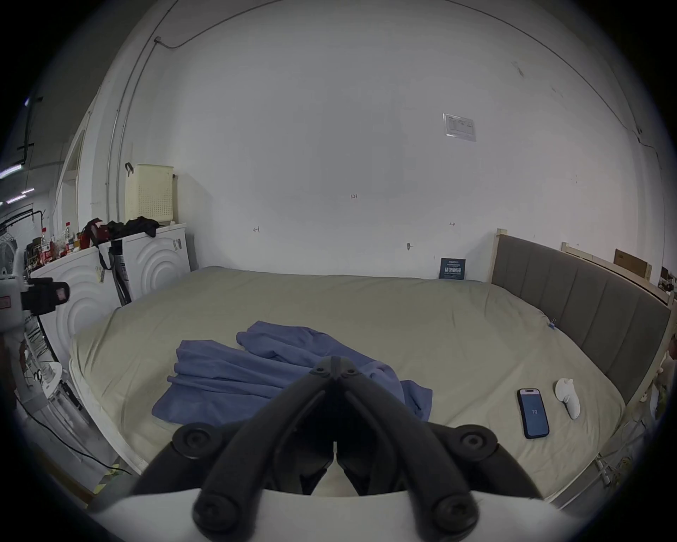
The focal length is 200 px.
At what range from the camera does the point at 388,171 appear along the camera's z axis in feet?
3.426

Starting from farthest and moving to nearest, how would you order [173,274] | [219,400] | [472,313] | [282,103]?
[173,274], [282,103], [472,313], [219,400]

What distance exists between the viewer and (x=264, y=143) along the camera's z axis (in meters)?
1.075

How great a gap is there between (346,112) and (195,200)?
1259 millimetres

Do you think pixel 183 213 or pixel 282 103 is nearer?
pixel 282 103

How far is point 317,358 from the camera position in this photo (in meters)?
0.451

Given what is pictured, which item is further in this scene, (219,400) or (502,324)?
(502,324)

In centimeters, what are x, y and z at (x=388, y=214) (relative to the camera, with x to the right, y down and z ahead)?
(28.7, -33.4, 111.5)

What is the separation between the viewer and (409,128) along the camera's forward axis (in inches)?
37.37

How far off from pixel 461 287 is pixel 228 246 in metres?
1.535

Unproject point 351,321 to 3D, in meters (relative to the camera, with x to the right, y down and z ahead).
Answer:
(0.042, 0.173, 0.676)

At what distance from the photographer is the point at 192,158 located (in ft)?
3.755

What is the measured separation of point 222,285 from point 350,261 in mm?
755

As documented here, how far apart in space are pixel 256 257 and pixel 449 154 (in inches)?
55.63

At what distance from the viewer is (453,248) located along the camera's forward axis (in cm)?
111.5

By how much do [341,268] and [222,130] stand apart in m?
1.345

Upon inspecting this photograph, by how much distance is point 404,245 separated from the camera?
1152 millimetres

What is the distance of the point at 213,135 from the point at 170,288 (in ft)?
3.713

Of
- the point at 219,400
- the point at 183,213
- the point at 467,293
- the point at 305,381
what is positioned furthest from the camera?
the point at 183,213

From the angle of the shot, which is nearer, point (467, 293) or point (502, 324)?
point (502, 324)

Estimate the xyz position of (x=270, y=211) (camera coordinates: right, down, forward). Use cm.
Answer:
(-43.7, -38.2, 119.7)

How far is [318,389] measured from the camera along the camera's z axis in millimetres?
76

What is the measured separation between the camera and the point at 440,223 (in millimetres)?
1087
